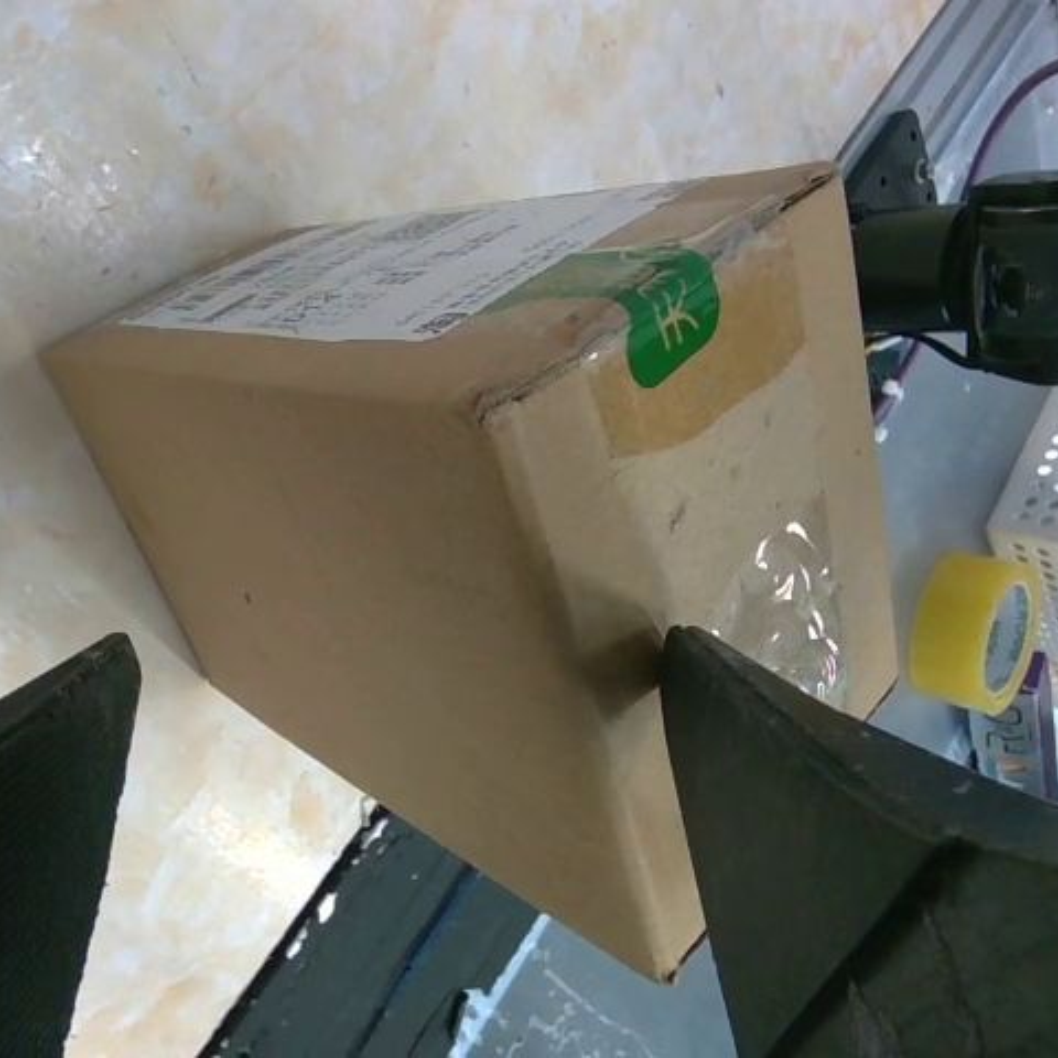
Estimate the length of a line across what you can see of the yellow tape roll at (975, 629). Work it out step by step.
Physical size ≈ 10.6 cm
Edges: (957, 707), (994, 557)
Apparent size = √((994 - 957)² + (707 - 557)²) = 154 px
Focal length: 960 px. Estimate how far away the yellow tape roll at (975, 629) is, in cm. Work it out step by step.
Distance from the camera = focal length · physical size / apparent size = 960 · 10.6 / 154 = 66.1 cm
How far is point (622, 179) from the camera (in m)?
0.395
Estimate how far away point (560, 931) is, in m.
0.450
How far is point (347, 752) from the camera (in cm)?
23.5
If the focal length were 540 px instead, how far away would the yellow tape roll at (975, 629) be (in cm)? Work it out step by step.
Distance from the camera = focal length · physical size / apparent size = 540 · 10.6 / 154 = 37.2 cm
